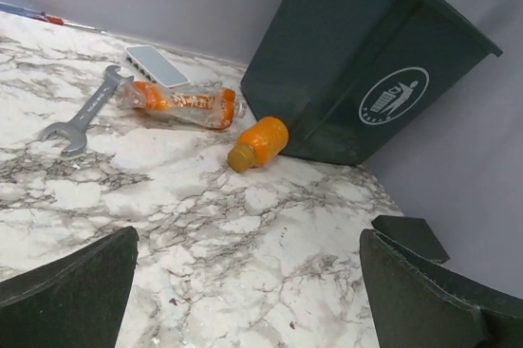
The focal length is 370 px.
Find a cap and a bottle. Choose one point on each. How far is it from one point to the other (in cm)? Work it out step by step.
Cap: pixel (241, 156), depth ≈ 57.2 cm
Bottle: pixel (265, 138), depth ≈ 59.7 cm
Offset across the image ≈ 4.8 cm
Depth offset = 59.7 − 57.2 = 2.5 cm
Total distance = √(offset across the image² + depth offset²) = √(4.8² + 2.5²) = 5.4 cm
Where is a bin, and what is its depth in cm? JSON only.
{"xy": [362, 45], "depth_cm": 53.2}
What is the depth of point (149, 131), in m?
0.544
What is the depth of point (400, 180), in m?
0.856
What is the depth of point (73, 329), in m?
0.099
